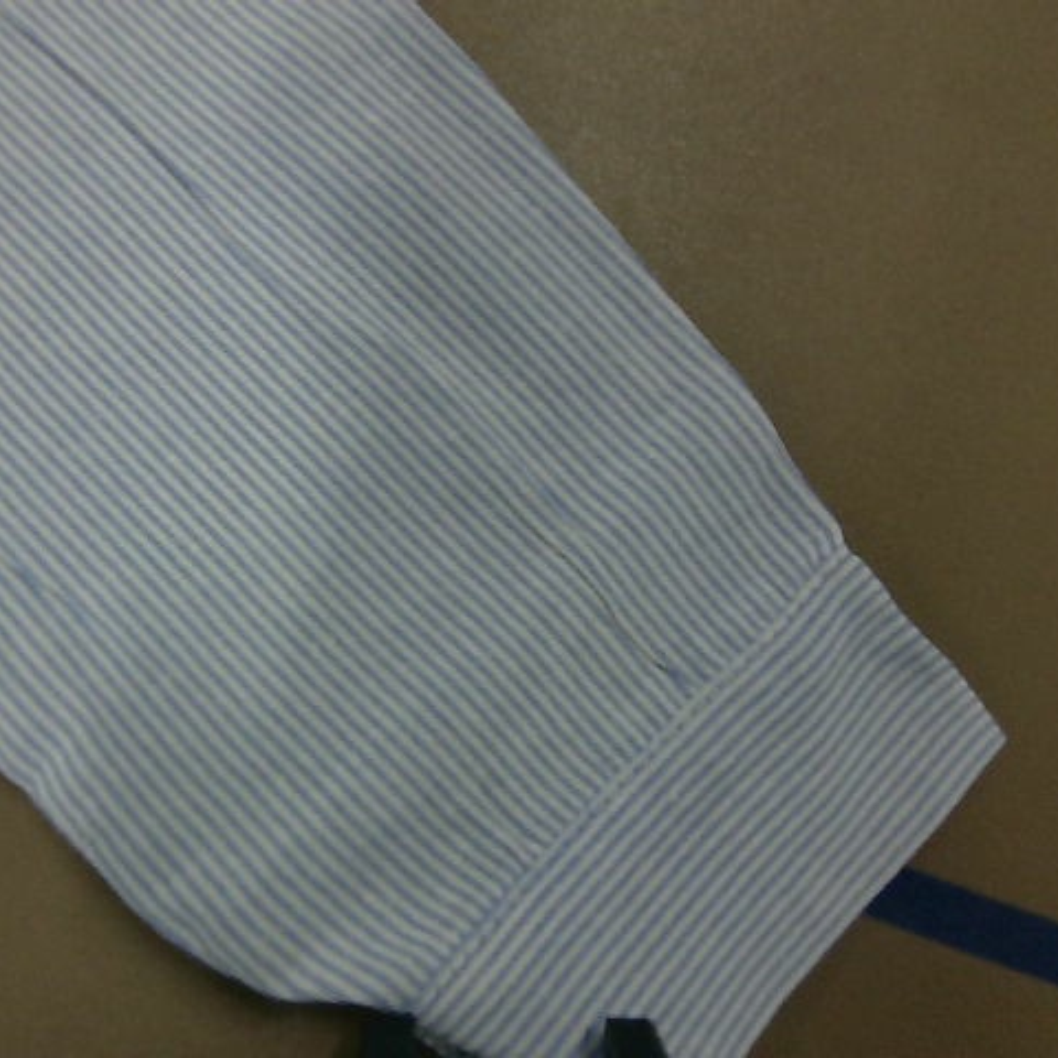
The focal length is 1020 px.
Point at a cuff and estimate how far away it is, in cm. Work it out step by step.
Location: (697, 891)
Edges: (620, 776), (814, 959)
Span in the image = √((814 - 620)² + (959 - 776)²) = 267 px
Physical span ≈ 4.3 cm
Depth = focal length · physical span / span in the image = 1020 · 4.3 / 267 = 16.4 cm
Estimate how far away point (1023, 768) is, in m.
0.173
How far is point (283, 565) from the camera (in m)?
0.166
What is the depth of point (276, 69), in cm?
17.8
